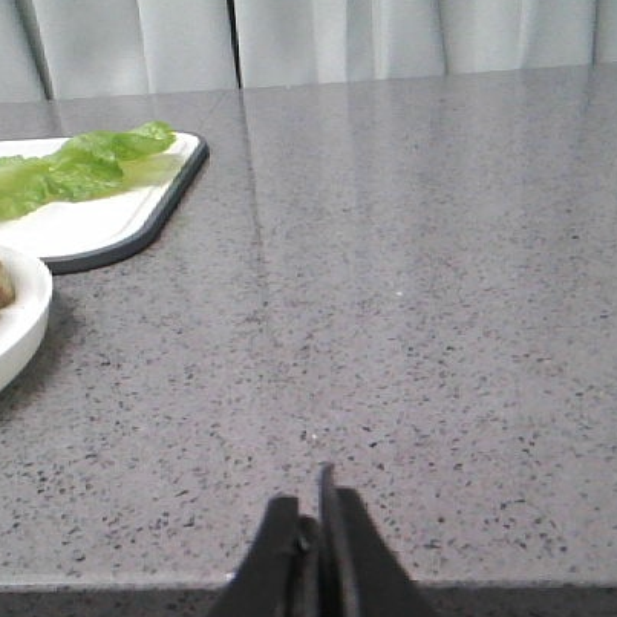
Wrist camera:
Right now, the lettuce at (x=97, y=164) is 40 cm from the gripper tips.
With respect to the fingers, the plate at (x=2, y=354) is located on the left.
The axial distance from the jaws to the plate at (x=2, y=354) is 16 cm.
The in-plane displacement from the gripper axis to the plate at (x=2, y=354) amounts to 11 cm left and 3 cm down.
